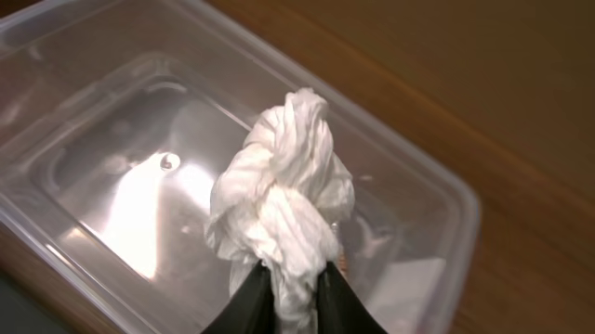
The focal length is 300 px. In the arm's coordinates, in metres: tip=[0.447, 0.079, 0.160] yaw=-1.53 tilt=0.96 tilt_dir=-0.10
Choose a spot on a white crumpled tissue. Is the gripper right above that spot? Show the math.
White crumpled tissue: at (283, 209)
Where the gripper would land: (295, 274)
Error right in the image ≈ -0.006 m
Error up in the image ≈ 0.016 m
Image right, in the arm's axes = (cos(yaw), sin(yaw)) = (cos(-1.53), sin(-1.53)) = (0.041, -0.999)
Image up, in the arm's axes = (-sin(yaw), cos(yaw)) = (0.999, 0.041)
Move = error right * image right + error up * image up = -0.006 * (0.041, -0.999) + 0.016 * (0.999, 0.041) = (0.016, 0.007) m
Goal = tip + move = (0.447, 0.079) + (0.016, 0.007) = (0.463, 0.086) m
Distance to move = sqrt(0.016^2 + 0.007^2) = 0.017 m
Lined up (within 0.02 m)? 0.017 < 0.02, so yes
